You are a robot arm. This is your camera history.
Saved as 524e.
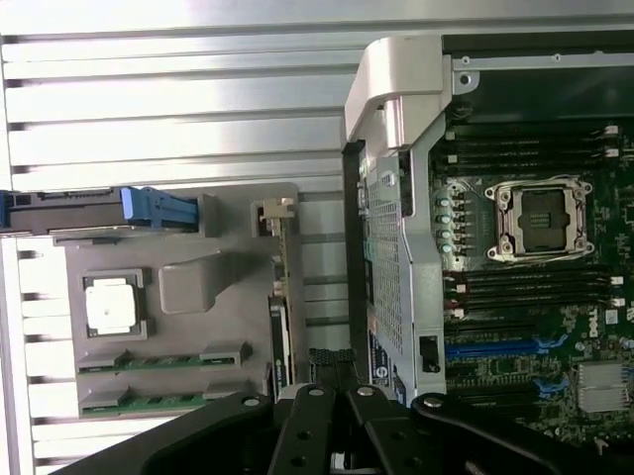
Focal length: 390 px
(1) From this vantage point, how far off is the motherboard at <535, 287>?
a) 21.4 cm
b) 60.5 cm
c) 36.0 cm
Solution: c
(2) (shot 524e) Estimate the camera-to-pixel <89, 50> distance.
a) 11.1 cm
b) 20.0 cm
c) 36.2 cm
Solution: c
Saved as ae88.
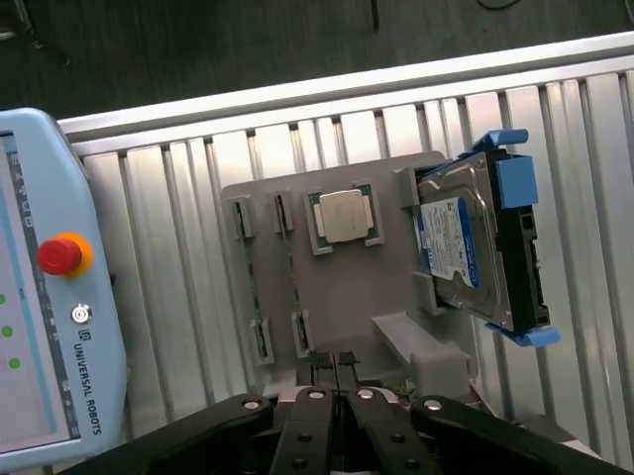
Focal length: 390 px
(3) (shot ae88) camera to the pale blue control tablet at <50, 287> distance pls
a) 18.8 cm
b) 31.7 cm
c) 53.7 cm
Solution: b
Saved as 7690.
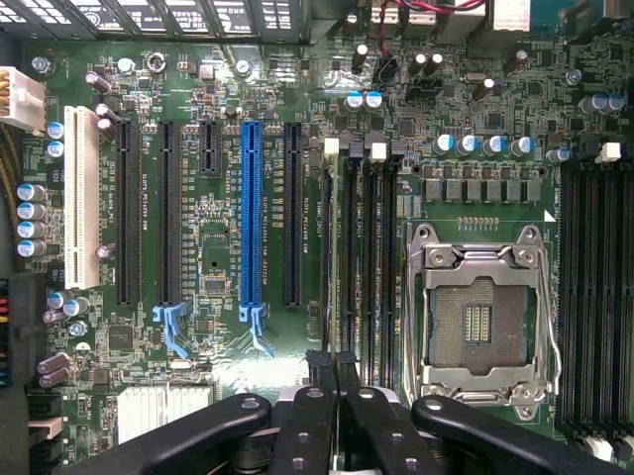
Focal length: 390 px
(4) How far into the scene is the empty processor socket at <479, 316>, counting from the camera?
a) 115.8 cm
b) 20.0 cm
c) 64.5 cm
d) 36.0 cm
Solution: b
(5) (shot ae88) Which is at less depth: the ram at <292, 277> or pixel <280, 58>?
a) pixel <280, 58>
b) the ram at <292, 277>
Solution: b
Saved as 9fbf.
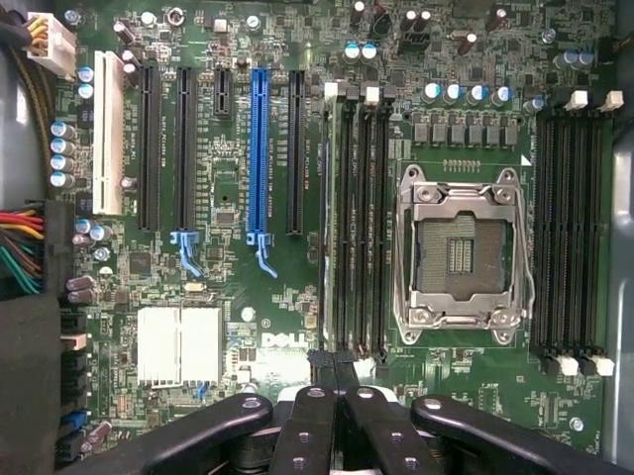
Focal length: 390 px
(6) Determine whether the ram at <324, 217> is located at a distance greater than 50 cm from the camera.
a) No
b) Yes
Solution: a
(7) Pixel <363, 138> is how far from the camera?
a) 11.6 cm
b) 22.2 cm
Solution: b
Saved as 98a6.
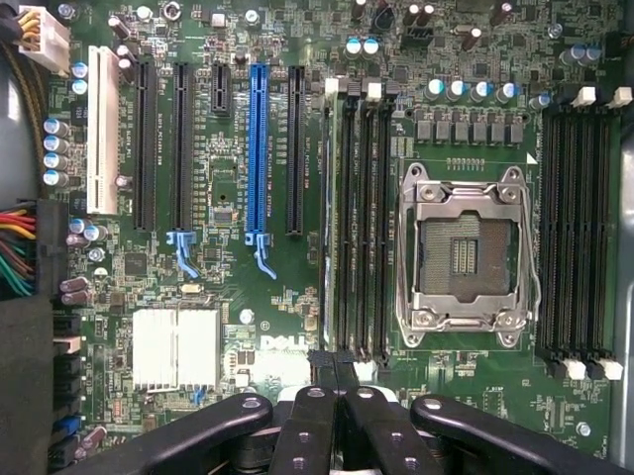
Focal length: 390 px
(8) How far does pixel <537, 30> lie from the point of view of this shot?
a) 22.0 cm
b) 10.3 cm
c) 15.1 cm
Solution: a
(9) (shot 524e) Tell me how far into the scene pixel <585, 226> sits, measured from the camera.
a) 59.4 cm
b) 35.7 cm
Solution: b
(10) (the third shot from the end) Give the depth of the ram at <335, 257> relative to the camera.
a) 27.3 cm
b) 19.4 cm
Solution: b
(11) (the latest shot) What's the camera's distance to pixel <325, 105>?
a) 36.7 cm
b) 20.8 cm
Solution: b
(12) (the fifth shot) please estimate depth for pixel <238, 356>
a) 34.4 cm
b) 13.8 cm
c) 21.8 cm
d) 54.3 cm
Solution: c
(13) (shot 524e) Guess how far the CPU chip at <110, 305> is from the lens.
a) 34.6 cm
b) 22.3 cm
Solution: a
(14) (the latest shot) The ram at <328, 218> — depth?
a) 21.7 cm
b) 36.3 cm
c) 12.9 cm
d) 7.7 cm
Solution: a
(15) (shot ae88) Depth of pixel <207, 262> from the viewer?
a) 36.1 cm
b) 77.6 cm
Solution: a
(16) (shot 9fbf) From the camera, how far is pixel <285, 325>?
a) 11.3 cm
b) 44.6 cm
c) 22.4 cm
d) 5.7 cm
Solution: c
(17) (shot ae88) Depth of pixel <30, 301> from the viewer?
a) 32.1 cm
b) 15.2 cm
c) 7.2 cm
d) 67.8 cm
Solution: a
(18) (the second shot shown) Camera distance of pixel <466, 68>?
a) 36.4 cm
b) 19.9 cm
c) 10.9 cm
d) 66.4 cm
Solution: a
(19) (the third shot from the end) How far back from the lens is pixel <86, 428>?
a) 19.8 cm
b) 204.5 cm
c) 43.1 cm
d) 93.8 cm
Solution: a
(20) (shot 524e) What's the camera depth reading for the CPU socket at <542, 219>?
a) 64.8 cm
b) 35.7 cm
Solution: b
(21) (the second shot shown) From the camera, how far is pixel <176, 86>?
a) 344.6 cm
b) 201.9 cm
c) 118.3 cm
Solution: c
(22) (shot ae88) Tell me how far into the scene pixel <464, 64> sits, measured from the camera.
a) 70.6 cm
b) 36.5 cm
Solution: b
